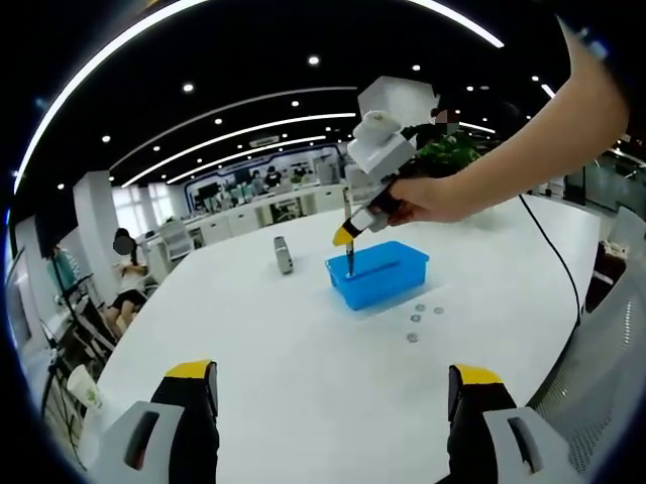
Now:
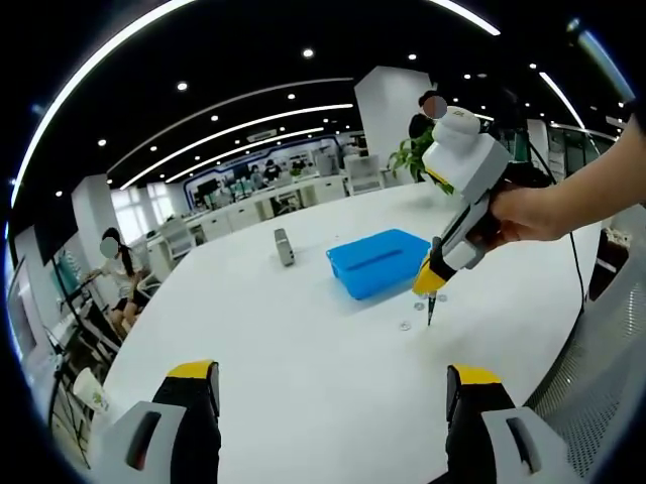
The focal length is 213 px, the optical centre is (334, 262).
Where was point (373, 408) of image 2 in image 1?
[368, 417]
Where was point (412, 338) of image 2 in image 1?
[410, 347]
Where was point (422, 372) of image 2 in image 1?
[417, 383]
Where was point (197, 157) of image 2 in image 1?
[199, 160]
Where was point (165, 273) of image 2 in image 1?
[162, 275]
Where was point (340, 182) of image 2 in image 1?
[340, 191]
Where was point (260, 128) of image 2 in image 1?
[263, 134]
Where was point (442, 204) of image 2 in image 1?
hidden
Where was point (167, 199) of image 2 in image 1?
[167, 200]
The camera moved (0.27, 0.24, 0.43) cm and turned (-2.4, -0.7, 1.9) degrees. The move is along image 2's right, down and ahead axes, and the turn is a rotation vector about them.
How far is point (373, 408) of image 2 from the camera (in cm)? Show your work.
Match in image 1: (368, 417)
Lens distortion: too large to triangulate
Depth ≈ 17.6 cm
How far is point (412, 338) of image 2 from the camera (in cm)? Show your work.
Match in image 1: (410, 347)
Lens distortion: too large to triangulate
Depth ≈ 24.9 cm
